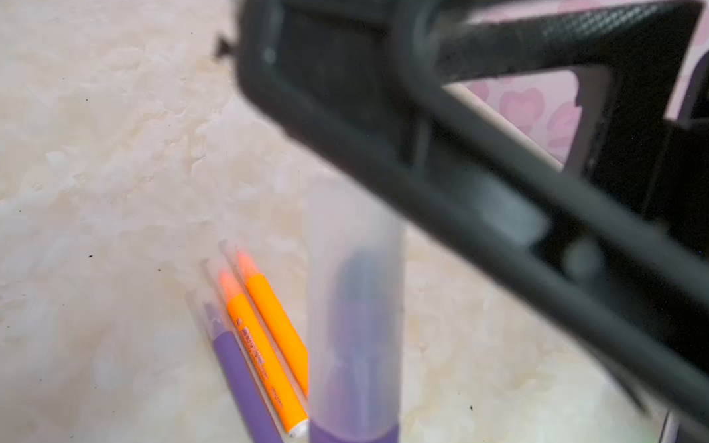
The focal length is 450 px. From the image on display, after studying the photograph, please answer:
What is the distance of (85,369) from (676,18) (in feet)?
1.044

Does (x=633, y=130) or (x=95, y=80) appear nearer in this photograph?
(x=633, y=130)

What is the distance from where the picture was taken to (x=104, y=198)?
0.345 meters

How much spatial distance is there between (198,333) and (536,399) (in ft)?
0.870

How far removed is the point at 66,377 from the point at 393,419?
27.6 cm

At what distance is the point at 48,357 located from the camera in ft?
0.884

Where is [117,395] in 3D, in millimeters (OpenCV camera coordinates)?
(-145, 99, 269)

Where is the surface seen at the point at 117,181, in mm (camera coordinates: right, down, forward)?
(-191, -30, 357)

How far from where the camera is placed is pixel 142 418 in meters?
0.265

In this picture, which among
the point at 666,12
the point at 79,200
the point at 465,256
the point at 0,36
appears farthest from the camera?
the point at 0,36

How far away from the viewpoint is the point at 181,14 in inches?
20.27

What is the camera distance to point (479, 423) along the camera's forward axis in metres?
0.329

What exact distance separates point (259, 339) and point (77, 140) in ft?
0.739

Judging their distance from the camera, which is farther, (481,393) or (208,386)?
(481,393)

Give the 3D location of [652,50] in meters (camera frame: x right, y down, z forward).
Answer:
(0.062, -0.033, 0.094)

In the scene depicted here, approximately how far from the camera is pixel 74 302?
0.293 meters

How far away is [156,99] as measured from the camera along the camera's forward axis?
0.424 m

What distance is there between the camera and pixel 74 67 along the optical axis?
16.37 inches

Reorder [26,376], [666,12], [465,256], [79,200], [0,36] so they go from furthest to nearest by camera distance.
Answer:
[0,36]
[79,200]
[26,376]
[666,12]
[465,256]

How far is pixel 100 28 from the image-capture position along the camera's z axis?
458mm

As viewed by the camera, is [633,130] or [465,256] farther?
[633,130]

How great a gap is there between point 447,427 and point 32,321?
0.284 metres

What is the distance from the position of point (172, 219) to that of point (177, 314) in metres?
0.078
